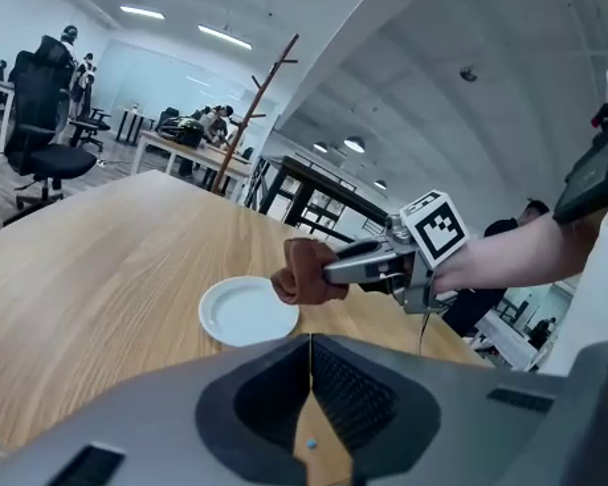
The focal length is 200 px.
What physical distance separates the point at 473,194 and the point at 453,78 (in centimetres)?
410.6

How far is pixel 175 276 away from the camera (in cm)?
26.8

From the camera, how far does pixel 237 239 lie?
0.49 metres

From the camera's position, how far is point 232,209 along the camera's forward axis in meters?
0.66

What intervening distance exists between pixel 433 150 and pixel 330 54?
4.22 metres

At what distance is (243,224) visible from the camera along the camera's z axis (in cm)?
59.3

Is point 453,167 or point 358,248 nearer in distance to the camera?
point 358,248

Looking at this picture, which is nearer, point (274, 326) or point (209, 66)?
point (274, 326)

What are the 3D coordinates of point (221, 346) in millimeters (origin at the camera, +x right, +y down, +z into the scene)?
(-96, 122, 212)

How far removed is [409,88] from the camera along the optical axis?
9.343 feet

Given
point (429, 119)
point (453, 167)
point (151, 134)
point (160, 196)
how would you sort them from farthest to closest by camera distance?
point (453, 167), point (429, 119), point (151, 134), point (160, 196)

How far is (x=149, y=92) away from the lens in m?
3.32

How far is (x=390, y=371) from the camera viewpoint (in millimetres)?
62

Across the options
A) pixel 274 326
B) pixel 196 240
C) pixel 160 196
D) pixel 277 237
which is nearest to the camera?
pixel 274 326

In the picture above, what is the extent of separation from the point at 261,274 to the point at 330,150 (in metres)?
6.19

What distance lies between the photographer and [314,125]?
17.767ft

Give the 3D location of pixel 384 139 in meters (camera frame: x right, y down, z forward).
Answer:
(2.317, -2.951, 5.052)

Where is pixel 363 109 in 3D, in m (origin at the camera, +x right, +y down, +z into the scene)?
(1.461, -3.275, 4.186)

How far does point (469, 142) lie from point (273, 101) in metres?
4.82

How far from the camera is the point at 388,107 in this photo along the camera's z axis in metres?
3.71

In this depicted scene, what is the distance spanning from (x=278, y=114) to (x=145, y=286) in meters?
5.31

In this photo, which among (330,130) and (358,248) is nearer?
(358,248)

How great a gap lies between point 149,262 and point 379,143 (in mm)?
6472
